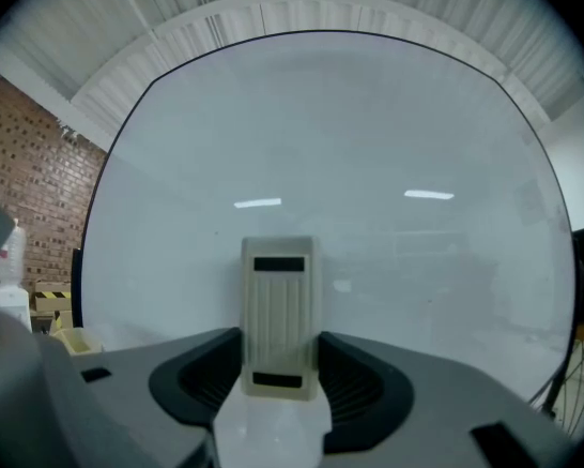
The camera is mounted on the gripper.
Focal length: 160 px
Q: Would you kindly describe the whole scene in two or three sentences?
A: A wide-angle view shows a gripper holding a pale rectangular object with a black strip near each end, facing a shiny white surface that reflects two lights. A brick wall and some containers are visible on the left. Corrugated pale panels run overhead.
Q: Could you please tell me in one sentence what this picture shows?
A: A gripper with dark fingers holds a pale, ribbed rectangular object with two black strips in front of a large, glossy white board.
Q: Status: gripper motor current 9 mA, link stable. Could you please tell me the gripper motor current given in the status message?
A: It is 9 mA.
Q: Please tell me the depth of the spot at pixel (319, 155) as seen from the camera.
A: 162 mm
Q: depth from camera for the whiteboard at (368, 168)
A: 155 mm
